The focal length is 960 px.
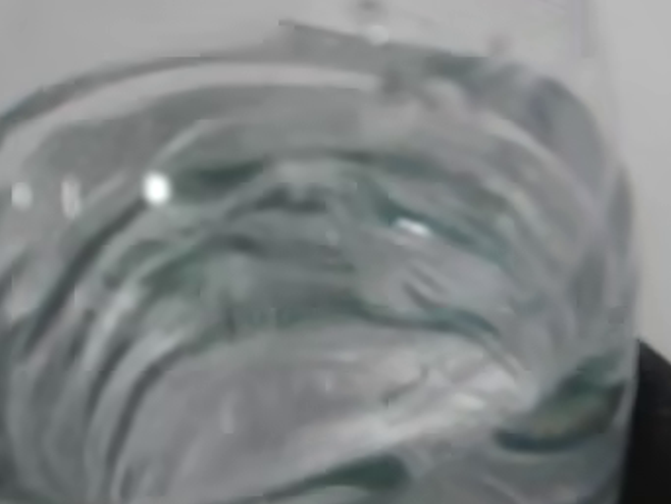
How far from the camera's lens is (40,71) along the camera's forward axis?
322mm

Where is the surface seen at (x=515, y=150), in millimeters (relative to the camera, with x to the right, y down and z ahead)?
(49, -28, 260)

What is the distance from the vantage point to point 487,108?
27.6 cm

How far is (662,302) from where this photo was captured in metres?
0.211

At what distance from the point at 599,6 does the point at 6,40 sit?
20.6 centimetres

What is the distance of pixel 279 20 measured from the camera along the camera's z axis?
1.086 ft

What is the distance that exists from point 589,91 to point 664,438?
194 mm

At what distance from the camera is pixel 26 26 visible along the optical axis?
0.347m

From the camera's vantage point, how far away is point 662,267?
8.62 inches

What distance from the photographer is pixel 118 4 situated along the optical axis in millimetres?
352

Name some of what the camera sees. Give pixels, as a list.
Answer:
- bottle [265,332]

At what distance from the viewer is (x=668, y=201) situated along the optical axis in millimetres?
234

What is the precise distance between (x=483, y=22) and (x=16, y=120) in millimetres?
153

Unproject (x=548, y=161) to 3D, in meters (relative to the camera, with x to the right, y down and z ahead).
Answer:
(0.056, -0.024, 0.254)
